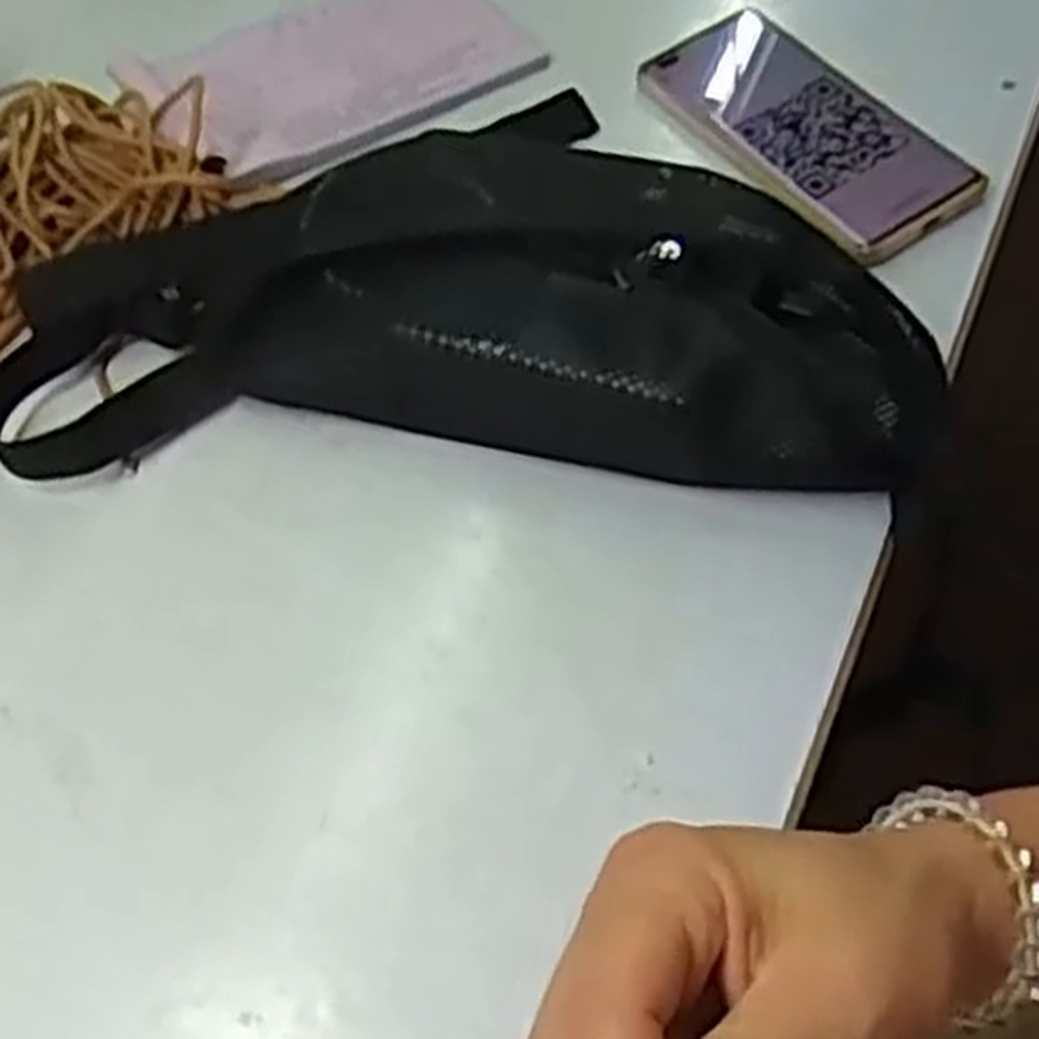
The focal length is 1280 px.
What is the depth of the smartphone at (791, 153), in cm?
60.0
